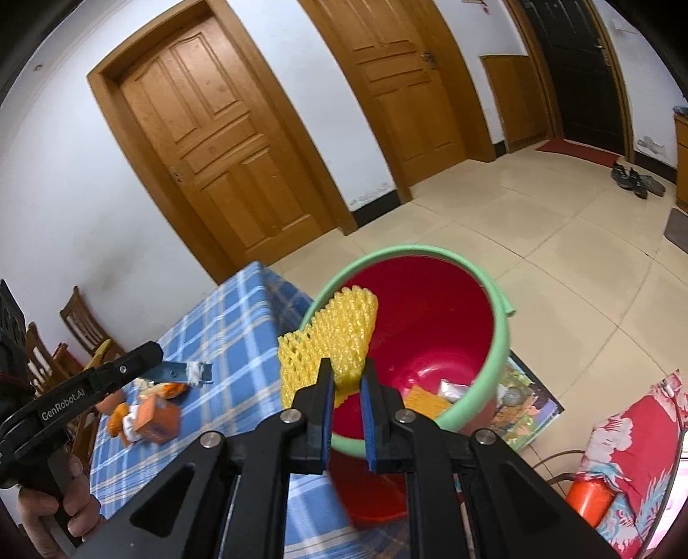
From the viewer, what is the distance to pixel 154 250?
1.327 meters

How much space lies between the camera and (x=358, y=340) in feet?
0.412

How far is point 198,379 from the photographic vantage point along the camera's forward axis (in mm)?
176

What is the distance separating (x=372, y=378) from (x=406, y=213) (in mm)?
1632

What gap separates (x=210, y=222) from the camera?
1586 mm

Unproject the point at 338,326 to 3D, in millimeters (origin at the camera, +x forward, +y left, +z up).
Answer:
(139, 3, -15)

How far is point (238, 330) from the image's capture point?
0.339m

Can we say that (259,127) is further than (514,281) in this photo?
Yes

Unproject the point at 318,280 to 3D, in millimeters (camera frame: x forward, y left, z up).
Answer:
(1457, 145, 104)

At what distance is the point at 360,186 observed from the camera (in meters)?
1.552

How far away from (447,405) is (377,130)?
1573 millimetres

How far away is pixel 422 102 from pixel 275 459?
7.204ft

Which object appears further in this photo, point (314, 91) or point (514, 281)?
point (314, 91)

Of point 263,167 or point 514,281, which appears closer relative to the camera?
point 514,281

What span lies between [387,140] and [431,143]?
0.550 m

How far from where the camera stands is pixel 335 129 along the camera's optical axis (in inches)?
51.64

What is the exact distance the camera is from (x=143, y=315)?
149.6cm
